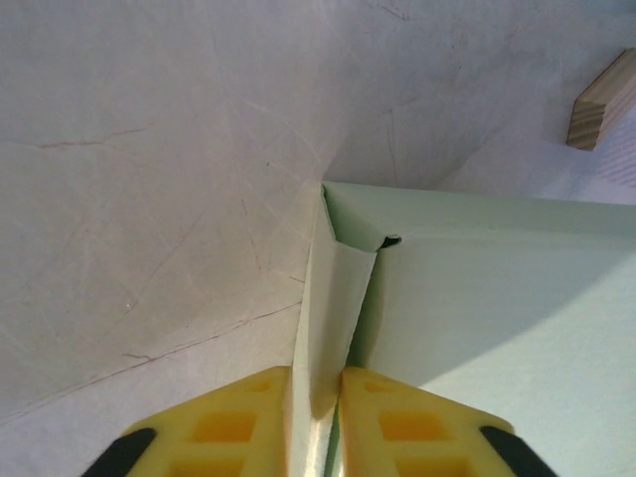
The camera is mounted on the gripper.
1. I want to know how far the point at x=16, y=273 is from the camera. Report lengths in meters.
around 0.067 m
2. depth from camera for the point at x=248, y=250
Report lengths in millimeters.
around 100 mm
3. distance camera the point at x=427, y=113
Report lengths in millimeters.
around 125 mm
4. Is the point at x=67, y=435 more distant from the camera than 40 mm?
yes
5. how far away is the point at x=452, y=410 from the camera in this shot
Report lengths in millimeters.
around 68 mm
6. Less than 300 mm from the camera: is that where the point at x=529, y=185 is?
yes
